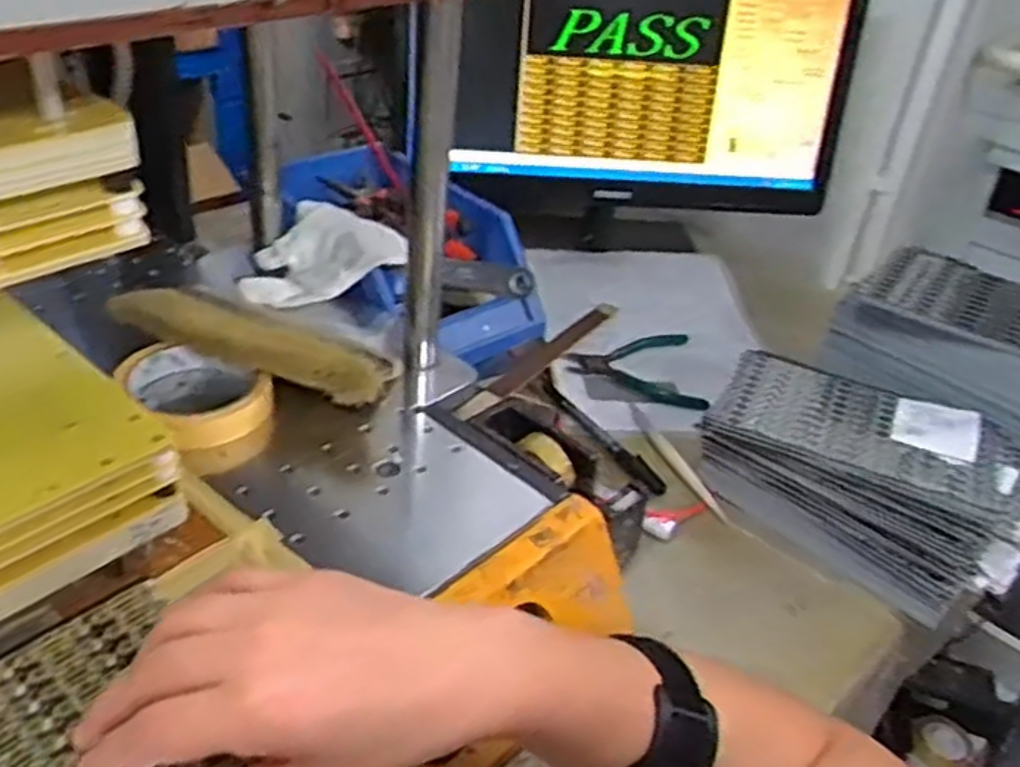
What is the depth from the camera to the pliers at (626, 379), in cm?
79.8
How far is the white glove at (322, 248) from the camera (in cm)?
71.9
